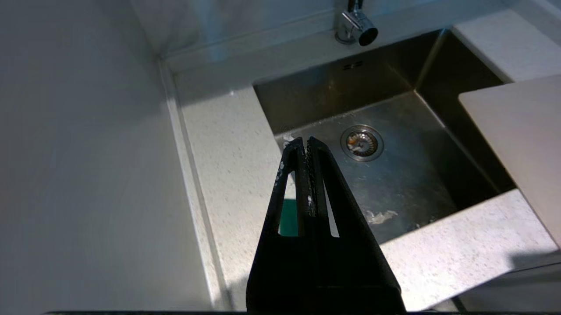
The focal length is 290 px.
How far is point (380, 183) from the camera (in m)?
0.70
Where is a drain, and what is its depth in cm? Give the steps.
Location: (361, 138)
Edges: (340, 143), (383, 143)
Span in pixels = 383 − 340 = 43 px
Actual span ≈ 11.4 cm
Depth = focal length × actual span / span in pixels = 290 × 11.4 / 43 = 76.9 cm
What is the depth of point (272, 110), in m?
0.70
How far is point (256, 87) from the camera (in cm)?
60.6
